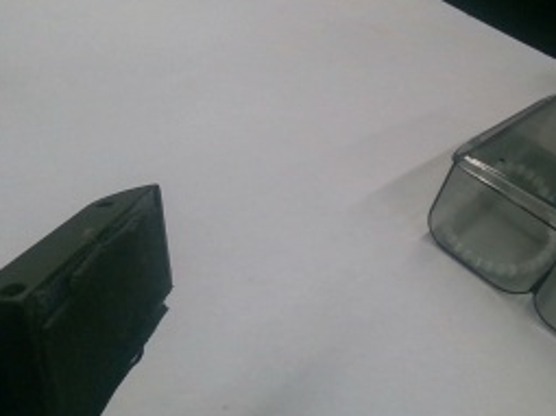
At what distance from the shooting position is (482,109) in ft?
1.262

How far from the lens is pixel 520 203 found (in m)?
0.196

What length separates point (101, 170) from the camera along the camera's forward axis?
0.225 metres

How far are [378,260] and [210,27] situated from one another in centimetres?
25.6

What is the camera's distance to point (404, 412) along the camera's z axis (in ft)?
0.524

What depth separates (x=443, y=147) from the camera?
1.037 ft

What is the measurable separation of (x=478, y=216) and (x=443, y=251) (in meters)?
0.027

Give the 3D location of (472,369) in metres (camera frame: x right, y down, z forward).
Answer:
(0.076, 0.064, 0.179)

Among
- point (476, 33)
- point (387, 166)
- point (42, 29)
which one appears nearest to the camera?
point (387, 166)

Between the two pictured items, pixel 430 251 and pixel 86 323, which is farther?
pixel 430 251

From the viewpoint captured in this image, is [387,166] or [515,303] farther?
[387,166]

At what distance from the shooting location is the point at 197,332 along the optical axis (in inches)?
6.70

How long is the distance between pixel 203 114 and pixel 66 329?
228 mm

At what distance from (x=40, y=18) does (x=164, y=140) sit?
0.149 metres

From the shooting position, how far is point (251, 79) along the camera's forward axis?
33.0cm

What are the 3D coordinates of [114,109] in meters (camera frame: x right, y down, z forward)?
(-0.086, -0.053, 0.265)

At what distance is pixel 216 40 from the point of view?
366 millimetres

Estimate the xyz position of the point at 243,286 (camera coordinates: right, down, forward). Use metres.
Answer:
(-0.013, 0.031, 0.190)

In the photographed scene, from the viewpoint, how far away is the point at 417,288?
0.207 meters

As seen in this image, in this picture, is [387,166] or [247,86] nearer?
[387,166]

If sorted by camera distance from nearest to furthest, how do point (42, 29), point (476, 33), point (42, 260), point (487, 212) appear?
point (42, 260), point (487, 212), point (42, 29), point (476, 33)

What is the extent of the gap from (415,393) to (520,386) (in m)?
0.047

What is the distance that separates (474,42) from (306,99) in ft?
1.069
